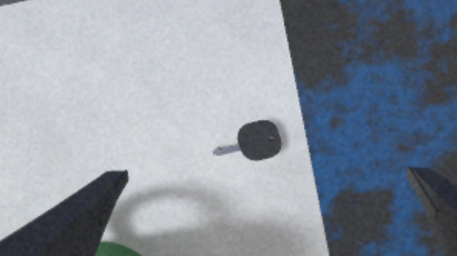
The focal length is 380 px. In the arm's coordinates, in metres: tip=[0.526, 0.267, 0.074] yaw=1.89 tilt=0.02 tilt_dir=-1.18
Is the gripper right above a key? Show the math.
Key: pixel (255, 141)
Going straight down, the gripper lands at: (270, 69)
Error right in the picture ~ -0.010 m
Error up in the picture ~ -0.048 m
Picture right, in the arm's axes = (cos(yaw), sin(yaw)) = (cos(1.89), sin(1.89)) = (-0.314, 0.949)
Picture up, in the arm's axes = (-sin(yaw), cos(yaw)) = (-0.949, -0.314)
Move = error right * picture right + error up * picture up = -0.010 * (-0.314, 0.949) + (-0.048) * (-0.949, -0.314) = (0.049, 0.006) m
Target = tip + move = (0.526, 0.267) + (0.049, 0.006) = (0.575, 0.273) m
Length of the move = sqrt(0.049**2 + 0.006**2) = 0.049 m
Lined up (within 0.02 m)? 0.049 >= 0.02, so no
